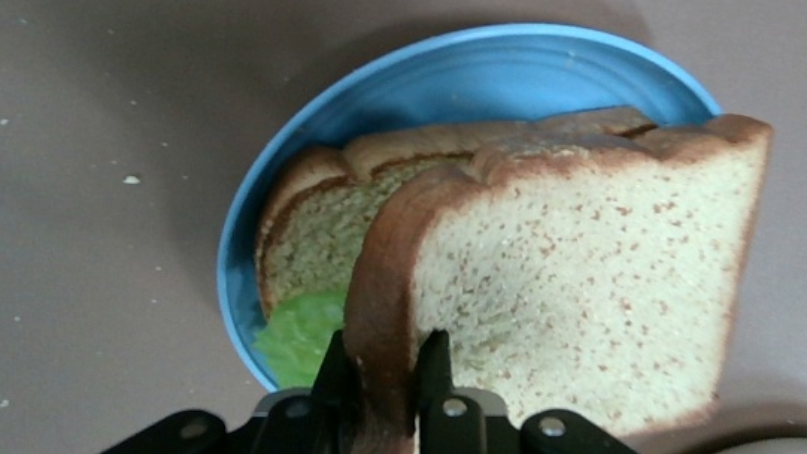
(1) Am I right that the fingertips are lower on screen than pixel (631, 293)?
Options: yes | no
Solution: yes
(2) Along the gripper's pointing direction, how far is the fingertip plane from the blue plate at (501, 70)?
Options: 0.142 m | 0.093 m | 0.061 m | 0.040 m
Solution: 0.040 m
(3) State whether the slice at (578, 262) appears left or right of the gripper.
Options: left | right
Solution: right
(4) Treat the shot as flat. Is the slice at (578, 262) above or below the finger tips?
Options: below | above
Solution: above
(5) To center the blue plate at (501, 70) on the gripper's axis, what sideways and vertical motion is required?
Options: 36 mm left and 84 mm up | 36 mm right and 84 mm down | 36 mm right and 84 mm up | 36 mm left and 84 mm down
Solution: 36 mm right and 84 mm up
